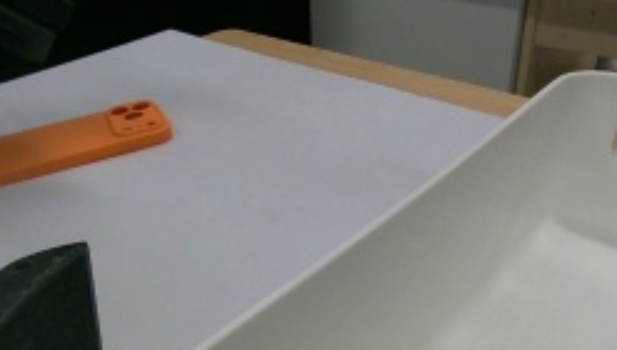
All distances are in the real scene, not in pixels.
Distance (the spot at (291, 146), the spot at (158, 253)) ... 151 mm
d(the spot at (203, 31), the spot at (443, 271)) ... 1400 mm
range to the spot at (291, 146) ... 438 mm
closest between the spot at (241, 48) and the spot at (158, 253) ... the spot at (158, 253)
